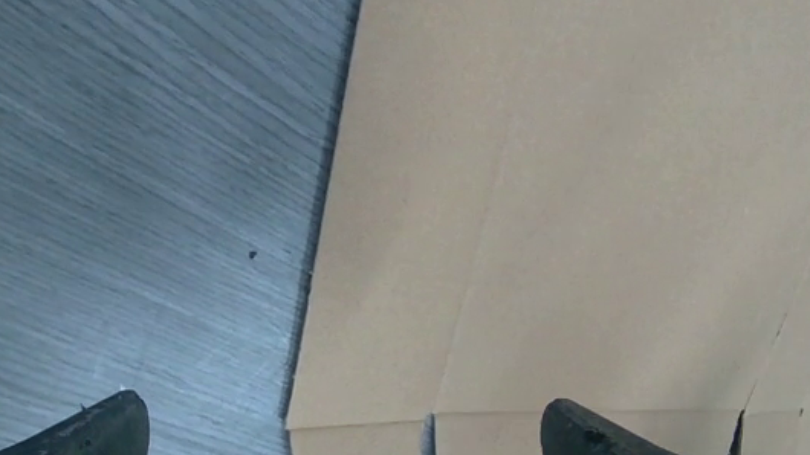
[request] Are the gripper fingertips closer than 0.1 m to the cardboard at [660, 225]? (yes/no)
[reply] no
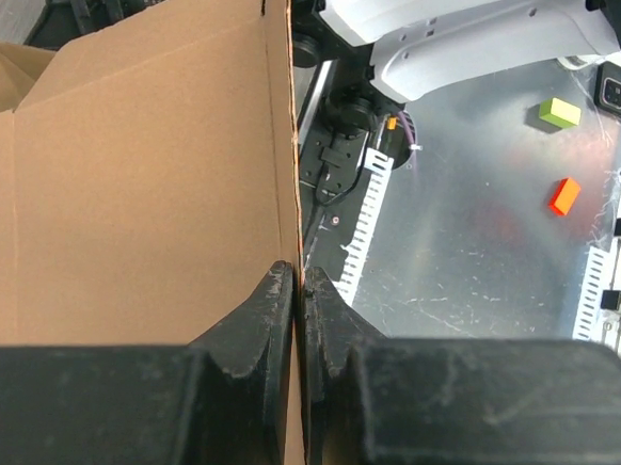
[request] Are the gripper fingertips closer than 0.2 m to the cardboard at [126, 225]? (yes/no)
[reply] yes
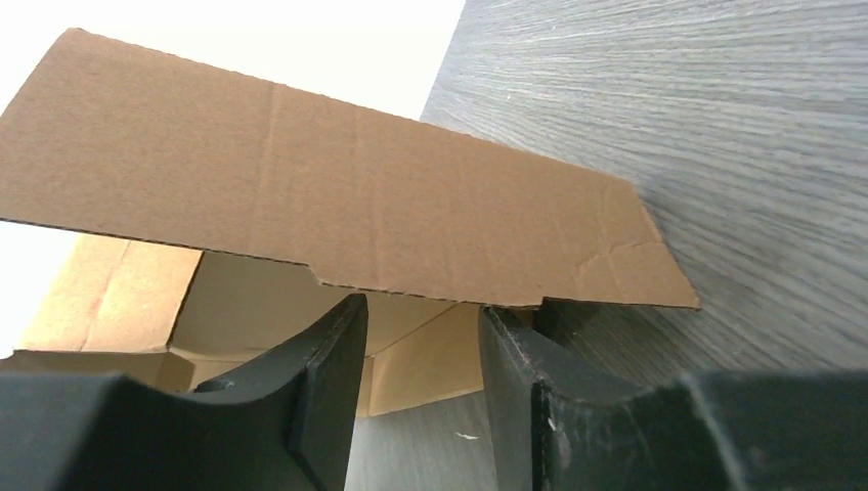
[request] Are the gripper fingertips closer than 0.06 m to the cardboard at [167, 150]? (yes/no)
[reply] no
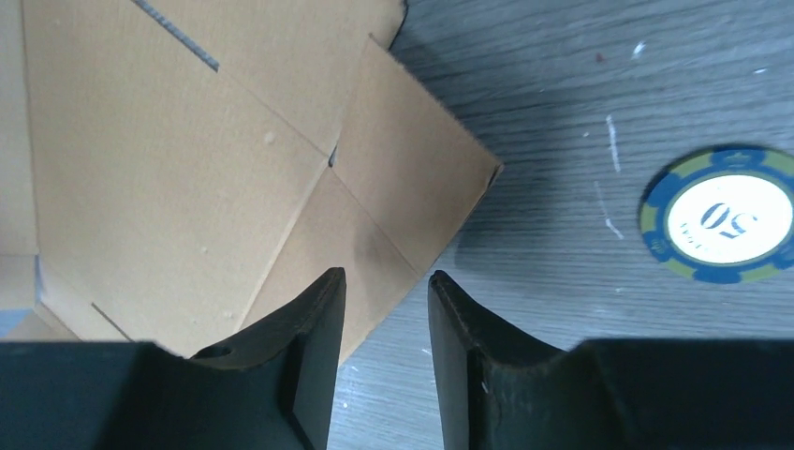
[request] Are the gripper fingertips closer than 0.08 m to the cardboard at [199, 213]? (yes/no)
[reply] no
